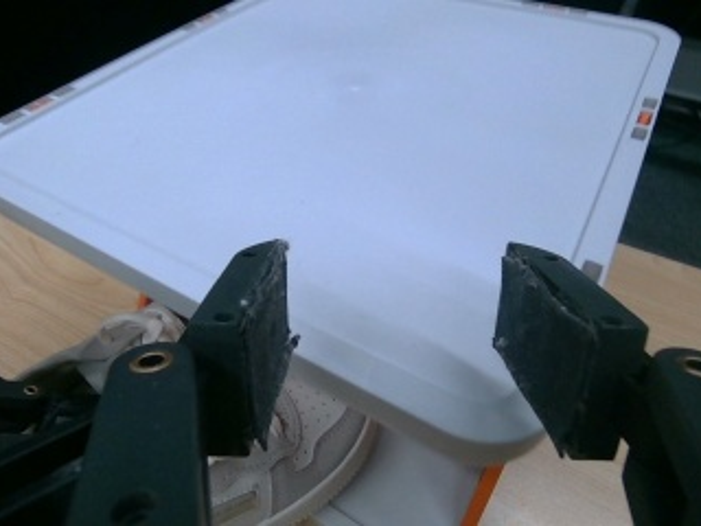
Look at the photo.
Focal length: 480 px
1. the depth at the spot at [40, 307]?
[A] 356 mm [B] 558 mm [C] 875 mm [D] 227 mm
A
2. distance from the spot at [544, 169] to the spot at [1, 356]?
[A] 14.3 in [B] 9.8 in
A
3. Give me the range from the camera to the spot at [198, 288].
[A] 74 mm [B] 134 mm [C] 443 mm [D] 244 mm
B
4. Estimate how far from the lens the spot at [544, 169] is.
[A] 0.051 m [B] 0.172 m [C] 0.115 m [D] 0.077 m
B
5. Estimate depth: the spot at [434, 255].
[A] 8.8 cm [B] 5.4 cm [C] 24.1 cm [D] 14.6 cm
D
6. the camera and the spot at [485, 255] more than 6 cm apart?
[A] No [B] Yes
B
